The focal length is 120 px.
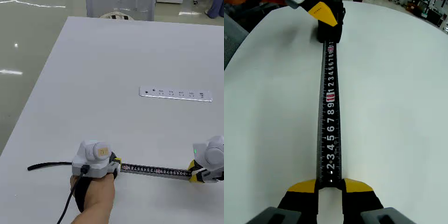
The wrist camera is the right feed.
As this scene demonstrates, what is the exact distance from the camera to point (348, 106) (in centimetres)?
16.0

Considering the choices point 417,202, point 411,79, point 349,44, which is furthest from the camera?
point 349,44

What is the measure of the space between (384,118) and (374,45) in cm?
15.8

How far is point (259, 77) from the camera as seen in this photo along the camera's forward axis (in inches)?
7.05

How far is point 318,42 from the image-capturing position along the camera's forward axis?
0.702ft

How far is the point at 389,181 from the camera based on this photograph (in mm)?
123

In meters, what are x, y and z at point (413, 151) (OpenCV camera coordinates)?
(0.106, 0.051, 0.137)

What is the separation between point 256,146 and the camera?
13.3 cm

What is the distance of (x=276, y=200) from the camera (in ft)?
0.353

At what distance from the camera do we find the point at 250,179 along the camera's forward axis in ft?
0.377

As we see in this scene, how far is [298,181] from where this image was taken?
0.120m

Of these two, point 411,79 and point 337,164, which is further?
point 411,79

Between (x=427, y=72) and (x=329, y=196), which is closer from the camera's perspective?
(x=329, y=196)

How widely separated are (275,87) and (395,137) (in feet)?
0.609

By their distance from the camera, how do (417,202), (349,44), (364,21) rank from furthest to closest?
(364,21)
(349,44)
(417,202)

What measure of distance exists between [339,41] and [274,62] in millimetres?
130

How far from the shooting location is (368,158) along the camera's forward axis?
0.440ft

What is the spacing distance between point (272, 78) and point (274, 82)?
11 millimetres

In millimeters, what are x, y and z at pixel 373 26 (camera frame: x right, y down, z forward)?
(98, -224, 257)

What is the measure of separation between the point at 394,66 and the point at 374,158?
0.533 feet

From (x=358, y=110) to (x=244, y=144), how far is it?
16.4 cm

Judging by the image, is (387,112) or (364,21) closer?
(387,112)

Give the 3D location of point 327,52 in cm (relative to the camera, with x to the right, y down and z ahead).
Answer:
(-1.3, -10.2, 19.1)
